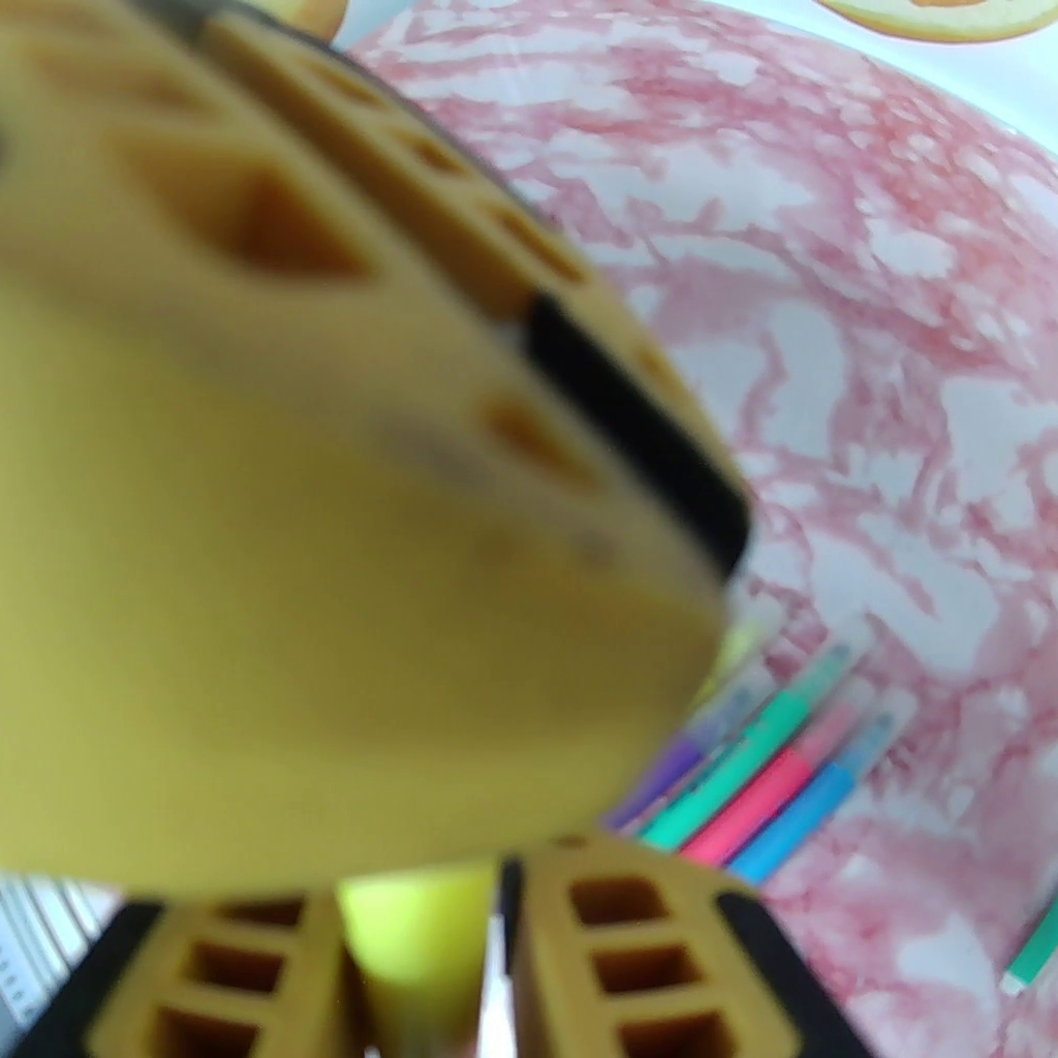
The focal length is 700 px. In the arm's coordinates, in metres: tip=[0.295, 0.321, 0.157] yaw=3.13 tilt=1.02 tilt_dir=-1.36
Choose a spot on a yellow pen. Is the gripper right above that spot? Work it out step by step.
Yellow pen: pixel (415, 946)
Going straight down, the gripper lands at: (594, 837)
Error right in the image: about 0.007 m, after correcting for the viewing angle (in raw pixels, the point is left of the landing spot)
Error up in the image: about -0.011 m
Image right, in the arm's axes = (cos(yaw), sin(yaw)) = (cos(3.13), sin(3.13)) = (-1.000, 0.012)
Image up, in the arm's axes = (-sin(yaw), cos(yaw)) = (-0.012, -1.000)
Move = error right * image right + error up * image up = 0.007 * (-1.000, 0.012) + (-0.011) * (-0.012, -1.000) = (-0.007, 0.011) m
New position = tip + move = (0.295, 0.321) + (-0.007, 0.011) = (0.288, 0.332) m
Distance to move = sqrt((-0.007)^2 + 0.011^2) = 0.013 m
Lined up (within 0.02 m)? 0.013 < 0.02, so yes
